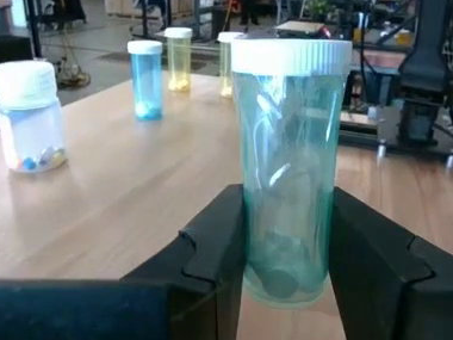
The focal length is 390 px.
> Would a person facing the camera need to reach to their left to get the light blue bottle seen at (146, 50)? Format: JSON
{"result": "no"}
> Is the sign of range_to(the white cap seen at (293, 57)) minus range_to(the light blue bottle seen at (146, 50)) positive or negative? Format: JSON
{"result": "negative"}
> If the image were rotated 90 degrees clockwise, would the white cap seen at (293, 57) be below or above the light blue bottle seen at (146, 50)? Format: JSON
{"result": "below"}
